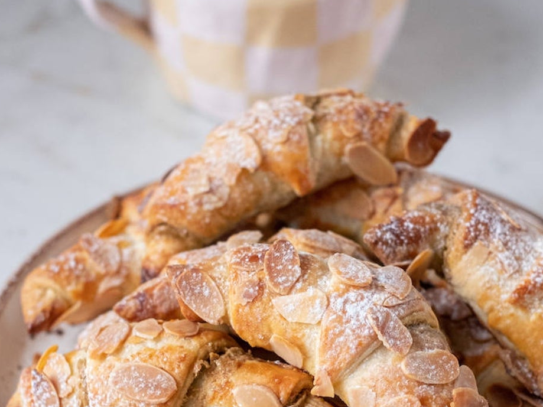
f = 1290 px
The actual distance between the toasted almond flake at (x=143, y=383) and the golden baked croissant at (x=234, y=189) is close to 7 centimeters.
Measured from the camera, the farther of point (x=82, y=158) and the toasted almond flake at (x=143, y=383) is point (x=82, y=158).
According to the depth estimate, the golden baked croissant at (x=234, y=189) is 35 centimeters from the camera.
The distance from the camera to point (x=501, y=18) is 63 centimeters.
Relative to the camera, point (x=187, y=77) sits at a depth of 52 centimeters.
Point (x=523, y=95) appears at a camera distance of 57 centimeters.
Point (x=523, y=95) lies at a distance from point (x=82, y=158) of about 19 centimeters.
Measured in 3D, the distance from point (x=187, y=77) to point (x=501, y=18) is 18 centimeters.
